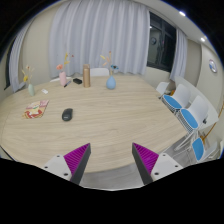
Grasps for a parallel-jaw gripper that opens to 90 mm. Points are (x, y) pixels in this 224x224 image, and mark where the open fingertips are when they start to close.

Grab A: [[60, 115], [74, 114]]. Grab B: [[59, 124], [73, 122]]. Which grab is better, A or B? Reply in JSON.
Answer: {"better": "A", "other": "misses"}

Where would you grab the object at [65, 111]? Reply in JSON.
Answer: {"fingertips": [[60, 116], [74, 115]]}

